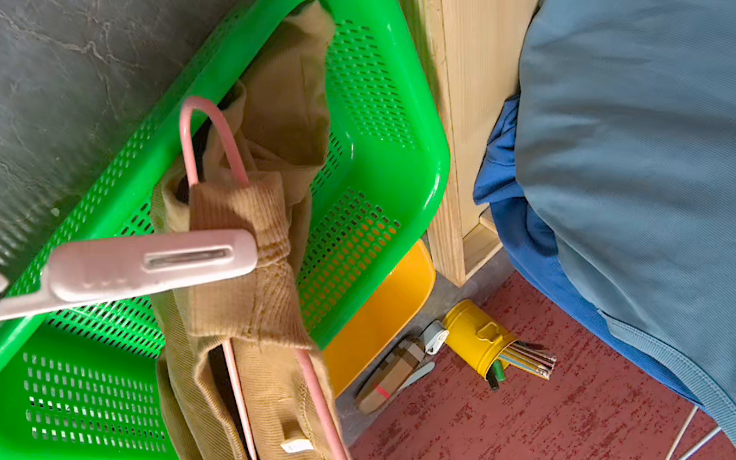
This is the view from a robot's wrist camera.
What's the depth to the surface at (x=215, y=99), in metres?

0.228 metres.

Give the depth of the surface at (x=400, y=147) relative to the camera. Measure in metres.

That's 0.417 metres.

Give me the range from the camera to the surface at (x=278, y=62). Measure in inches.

I'd say 11.7 inches.

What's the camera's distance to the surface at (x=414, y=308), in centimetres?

It's 60.7 centimetres away.

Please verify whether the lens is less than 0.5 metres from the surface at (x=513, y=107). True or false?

false

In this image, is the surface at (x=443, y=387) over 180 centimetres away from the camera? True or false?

false

